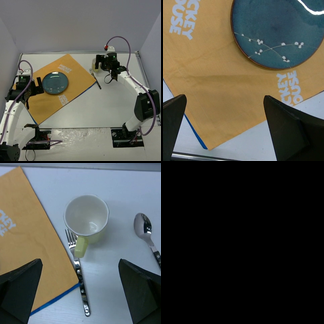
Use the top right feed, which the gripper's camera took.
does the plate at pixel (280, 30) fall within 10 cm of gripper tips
No

